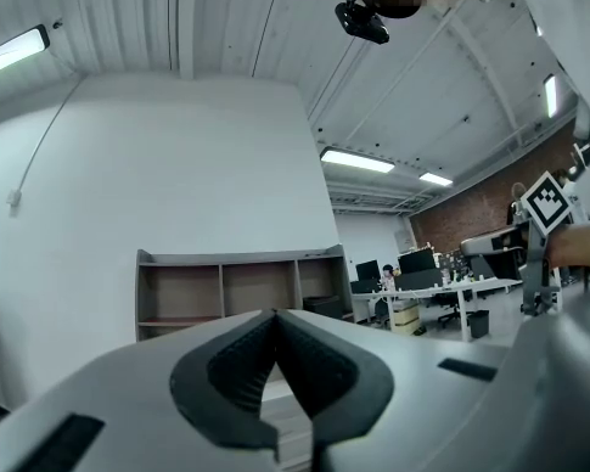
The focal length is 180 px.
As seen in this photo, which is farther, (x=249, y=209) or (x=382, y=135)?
(x=382, y=135)

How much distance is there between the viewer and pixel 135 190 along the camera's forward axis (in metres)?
0.72

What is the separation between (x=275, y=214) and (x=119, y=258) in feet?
2.63

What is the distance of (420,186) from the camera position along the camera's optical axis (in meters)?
4.38

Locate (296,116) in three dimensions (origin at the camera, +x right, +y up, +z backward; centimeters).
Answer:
(2.8, 98.3, -132.8)

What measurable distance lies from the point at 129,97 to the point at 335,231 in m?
1.80

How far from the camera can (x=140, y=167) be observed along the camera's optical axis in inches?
29.72

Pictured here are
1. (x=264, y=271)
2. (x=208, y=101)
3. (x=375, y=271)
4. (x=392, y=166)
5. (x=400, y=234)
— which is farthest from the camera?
(x=400, y=234)

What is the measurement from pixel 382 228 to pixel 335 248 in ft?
16.29

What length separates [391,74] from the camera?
1491 millimetres

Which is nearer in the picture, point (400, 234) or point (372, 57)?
point (372, 57)

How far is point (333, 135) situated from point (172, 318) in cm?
273.0

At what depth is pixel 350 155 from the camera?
2.12m

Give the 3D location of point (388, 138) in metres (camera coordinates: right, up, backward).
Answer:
(1.539, 1.527, -2.571)

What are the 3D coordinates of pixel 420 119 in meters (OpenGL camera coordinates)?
(1.931, 1.673, -2.188)

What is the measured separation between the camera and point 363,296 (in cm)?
368.8

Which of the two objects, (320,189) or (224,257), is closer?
(224,257)

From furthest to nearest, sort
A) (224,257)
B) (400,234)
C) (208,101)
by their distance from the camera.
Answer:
1. (400,234)
2. (208,101)
3. (224,257)

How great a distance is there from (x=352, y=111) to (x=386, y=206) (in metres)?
3.73

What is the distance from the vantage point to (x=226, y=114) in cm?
107.0

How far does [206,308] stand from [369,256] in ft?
15.69

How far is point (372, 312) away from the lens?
4393 mm

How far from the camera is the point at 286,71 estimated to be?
138.3cm
